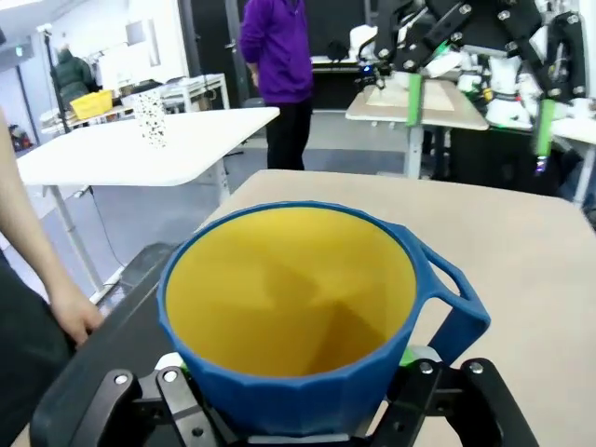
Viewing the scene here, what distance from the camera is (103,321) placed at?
32.2 cm

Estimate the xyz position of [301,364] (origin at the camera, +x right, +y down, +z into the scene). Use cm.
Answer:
(0.2, 6.5, 15.4)

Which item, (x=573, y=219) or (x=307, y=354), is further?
(x=573, y=219)

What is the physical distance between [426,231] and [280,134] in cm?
158.3

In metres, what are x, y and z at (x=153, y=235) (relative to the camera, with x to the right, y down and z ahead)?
(-0.984, 0.037, 2.170)

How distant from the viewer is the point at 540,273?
0.327 metres

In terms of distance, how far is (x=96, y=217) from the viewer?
2.485 meters

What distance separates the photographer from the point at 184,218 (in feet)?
7.652

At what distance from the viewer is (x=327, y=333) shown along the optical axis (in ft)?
0.473

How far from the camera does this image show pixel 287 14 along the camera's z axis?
60.96 inches

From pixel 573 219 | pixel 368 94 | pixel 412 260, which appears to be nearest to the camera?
pixel 412 260

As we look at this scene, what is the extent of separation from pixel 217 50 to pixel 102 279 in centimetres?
393.8

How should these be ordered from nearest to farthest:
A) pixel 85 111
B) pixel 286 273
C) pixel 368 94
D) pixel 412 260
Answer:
pixel 412 260
pixel 286 273
pixel 368 94
pixel 85 111

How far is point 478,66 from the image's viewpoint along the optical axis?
182.3cm

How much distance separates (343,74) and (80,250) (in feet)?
11.082

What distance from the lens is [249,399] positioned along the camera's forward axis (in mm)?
75

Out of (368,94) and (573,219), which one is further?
(368,94)

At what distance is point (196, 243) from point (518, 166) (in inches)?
64.62

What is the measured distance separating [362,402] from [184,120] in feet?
3.987

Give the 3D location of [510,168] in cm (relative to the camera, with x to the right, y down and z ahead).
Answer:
(100.0, -28.8, 133.9)

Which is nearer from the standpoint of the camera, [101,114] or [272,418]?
[272,418]

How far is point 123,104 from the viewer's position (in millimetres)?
2696

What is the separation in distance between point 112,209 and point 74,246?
1.233 m
